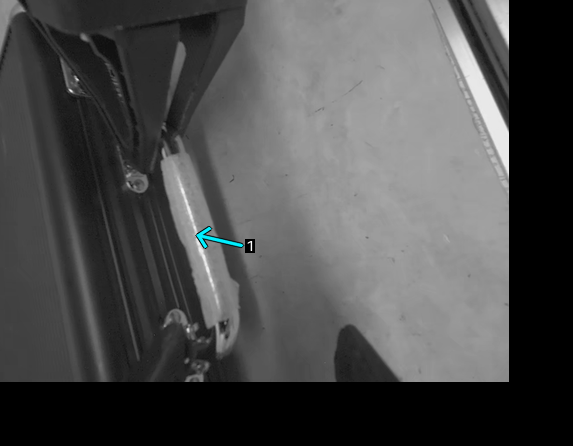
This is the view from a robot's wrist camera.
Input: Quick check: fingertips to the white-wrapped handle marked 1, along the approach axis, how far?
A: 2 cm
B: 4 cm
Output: B
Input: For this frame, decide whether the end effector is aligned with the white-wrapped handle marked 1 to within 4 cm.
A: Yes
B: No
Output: A
